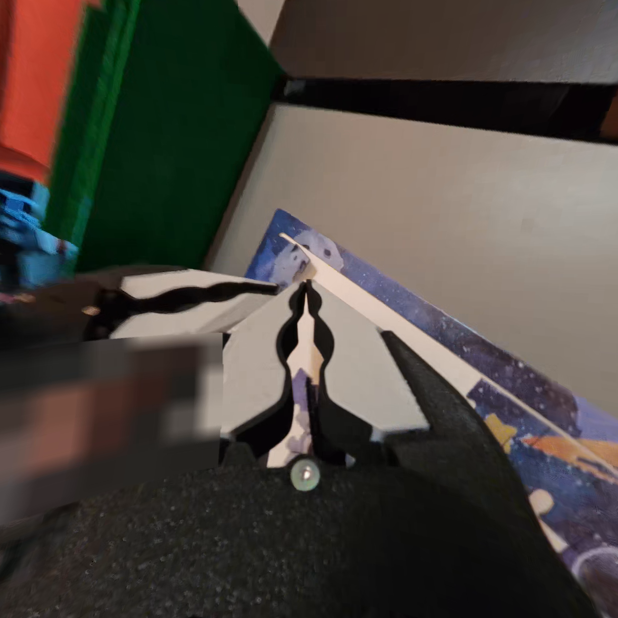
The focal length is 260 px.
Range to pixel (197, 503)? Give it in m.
0.047 m
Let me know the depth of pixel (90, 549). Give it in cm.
4.4 cm
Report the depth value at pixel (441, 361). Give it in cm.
12.8 cm
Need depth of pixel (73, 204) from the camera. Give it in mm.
327 mm
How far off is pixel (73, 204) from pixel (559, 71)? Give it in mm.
459 mm
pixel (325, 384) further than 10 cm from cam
no
